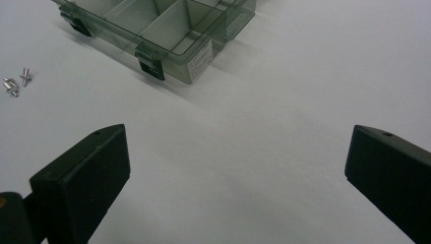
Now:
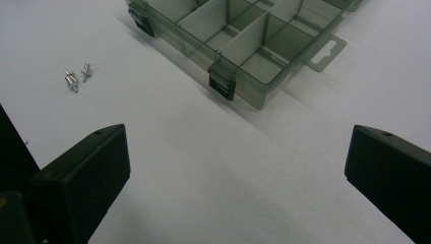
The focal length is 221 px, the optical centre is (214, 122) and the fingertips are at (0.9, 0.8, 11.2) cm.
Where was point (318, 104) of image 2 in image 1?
[243, 71]
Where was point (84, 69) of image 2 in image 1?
[24, 73]
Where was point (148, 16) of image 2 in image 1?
[79, 16]
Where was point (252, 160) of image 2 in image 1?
[185, 128]
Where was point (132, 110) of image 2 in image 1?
[74, 104]
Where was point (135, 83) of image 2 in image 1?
[75, 80]
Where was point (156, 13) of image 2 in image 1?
[84, 12]
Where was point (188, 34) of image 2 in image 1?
[114, 25]
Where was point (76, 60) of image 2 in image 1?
[16, 67]
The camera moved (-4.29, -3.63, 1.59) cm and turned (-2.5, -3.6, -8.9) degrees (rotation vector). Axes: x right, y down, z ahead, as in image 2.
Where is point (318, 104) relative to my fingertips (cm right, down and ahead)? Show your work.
Match in image 1: (243, 71)
Lens distortion: small
With the camera's turn undone = (243, 71) rotated by (2.5, 3.6, 8.9) degrees = (266, 66)
Shift in x = 266 − 318 = -52 px
Pixels from centre = 266 − 214 = 52 px
Depth = (focal length × move right − pixels from centre × move ahead) ÷ shift = (221 × (-4.29) − 52 × 1.59) ÷ (-52) = (-948.09 − 82.68) ÷ (-52) = -1030.77 ÷ (-52) = 19.8 cm
Right of the camera = (x − centre x) × depth ÷ focal length = (318 − 214) × 19.8 ÷ 221 = 9.3 cm
Down from the camera = (y − centre y) × depth ÷ focal length = (104 − 122) × 19.8 ÷ 221 = -1.6 cm
From the fingertips = (right, down, depth) − fingertips = (9.3, -1.6, 19.8) − (0.9, 0.8, 11.2) = (8.4, -2.4, 8.6) cm
If I closed now, would that point be between the fingertips? no
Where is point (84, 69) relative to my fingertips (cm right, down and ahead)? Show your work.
Match in image 1: (24, 73)
Lens distortion: small
With the camera's turn undone = (24, 73) rotated by (2.5, 3.6, 8.9) degrees = (55, 39)
Shift in y = 39 − 69 = -30 px
Pixels from centre = 39 − 122 = -83 px
Depth = (focal length × move down − pixels from centre × move ahead) ÷ shift = (221 × (-3.63) − (-83) × 1.59) ÷ (-30) = (-802.23 − (-131.97)) ÷ (-30) = -670.26 ÷ (-30) = 22.3 cm
Right of the camera = (x − centre x) × depth ÷ focal length = (84 − 214) × 22.3 ÷ 221 = -13.1 cm
Down from the camera = (y − centre y) × depth ÷ focal length = (69 − 122) × 22.3 ÷ 221 = -5.3 cm
From the fingertips = (right, down, depth) − fingertips = (-13.1, -5.3, 22.3) − (0.9, 0.8, 11.2) = (-14.0, -6.1, 11.1) cm
If I closed now, would that point be between the fingertips? no
